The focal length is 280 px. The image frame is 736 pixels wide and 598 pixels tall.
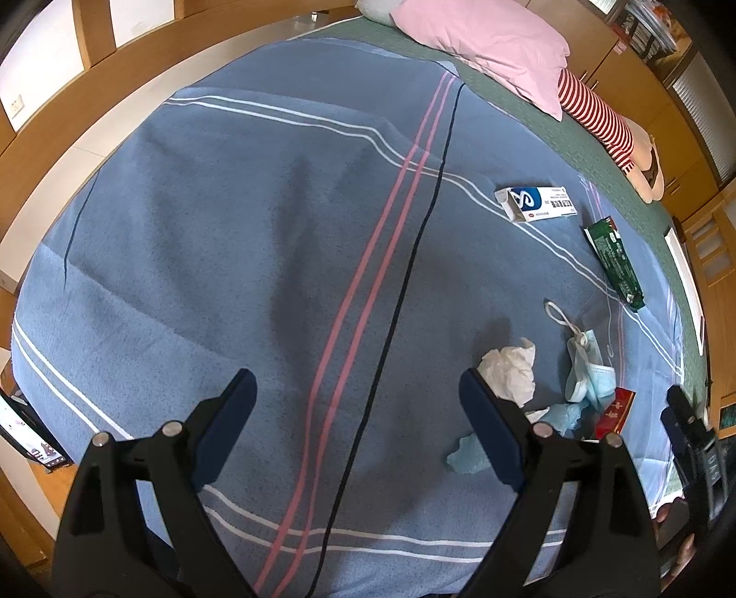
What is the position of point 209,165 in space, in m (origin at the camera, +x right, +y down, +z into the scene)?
(-0.125, -0.112, 0.199)

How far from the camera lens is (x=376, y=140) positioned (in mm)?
241

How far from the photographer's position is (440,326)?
19.5 cm

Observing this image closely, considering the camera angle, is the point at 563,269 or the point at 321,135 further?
the point at 563,269

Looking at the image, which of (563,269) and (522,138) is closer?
(563,269)

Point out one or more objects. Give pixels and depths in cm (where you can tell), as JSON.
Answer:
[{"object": "crumpled white tissue", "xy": [511, 370], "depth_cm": 16.2}, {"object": "carton", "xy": [614, 411]}]

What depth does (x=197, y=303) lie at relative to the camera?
0.525 feet

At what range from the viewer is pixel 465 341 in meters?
0.196

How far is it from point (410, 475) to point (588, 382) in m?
0.180

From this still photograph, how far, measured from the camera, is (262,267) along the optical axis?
17.7 centimetres

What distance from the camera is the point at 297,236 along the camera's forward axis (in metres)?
0.191

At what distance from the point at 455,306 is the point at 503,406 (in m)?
0.129

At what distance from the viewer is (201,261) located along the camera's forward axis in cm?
17.0

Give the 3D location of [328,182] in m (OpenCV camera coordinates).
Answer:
(-0.023, -0.091, 0.214)

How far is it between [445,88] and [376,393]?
0.442 metres

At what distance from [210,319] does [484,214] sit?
253mm

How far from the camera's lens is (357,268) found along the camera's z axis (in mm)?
195
